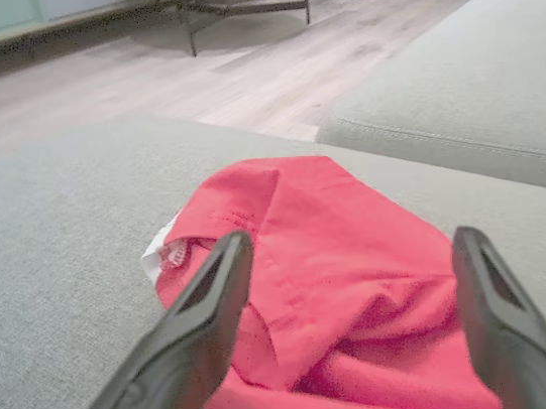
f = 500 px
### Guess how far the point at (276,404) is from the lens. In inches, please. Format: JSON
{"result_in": 6.4}

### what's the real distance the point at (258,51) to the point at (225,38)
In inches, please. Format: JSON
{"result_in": 12.2}

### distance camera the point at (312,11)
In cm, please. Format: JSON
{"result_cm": 283.2}

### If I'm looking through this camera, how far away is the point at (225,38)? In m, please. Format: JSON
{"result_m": 2.415}

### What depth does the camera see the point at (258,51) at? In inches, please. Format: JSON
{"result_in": 86.0}

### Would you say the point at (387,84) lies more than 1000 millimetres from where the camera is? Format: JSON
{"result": false}

